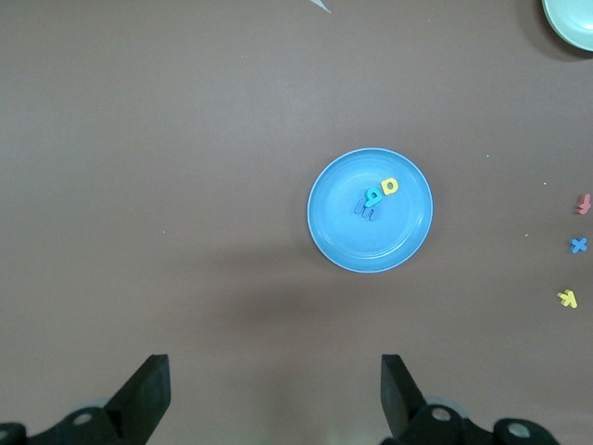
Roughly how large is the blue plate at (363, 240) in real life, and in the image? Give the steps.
Actual size: about 19.5 cm
Opposite edges: (370, 148), (370, 272)
Size in pixels = 272 - 148 = 124 px
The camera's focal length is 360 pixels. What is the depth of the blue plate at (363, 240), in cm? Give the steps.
Depth = focal length * actual size / size in pixels = 360 * 19.5 / 124 = 56.6 cm
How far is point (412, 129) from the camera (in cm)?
56.5
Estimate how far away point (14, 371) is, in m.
0.624
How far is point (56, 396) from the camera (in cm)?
63.3
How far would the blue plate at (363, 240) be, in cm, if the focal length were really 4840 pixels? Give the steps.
Depth = focal length * actual size / size in pixels = 4840 * 19.5 / 124 = 761.1 cm
